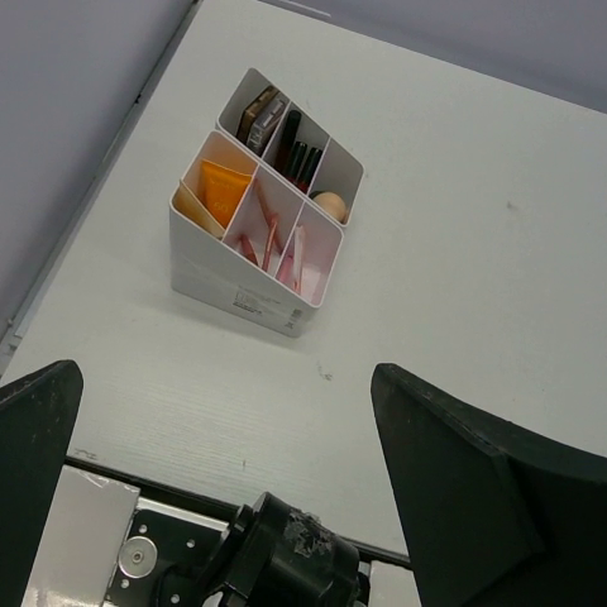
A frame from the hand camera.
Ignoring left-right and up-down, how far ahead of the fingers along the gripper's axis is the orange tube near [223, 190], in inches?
~11.0 in
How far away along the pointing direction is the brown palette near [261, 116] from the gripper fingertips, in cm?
~33.2 cm
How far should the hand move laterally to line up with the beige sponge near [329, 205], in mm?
right by 88 mm
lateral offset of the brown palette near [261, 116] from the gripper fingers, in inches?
right by 0.7 in
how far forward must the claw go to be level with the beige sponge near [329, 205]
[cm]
~31.7 cm
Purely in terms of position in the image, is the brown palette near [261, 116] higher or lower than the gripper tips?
higher
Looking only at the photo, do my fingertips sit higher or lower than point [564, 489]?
higher
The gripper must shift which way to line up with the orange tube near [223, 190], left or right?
left
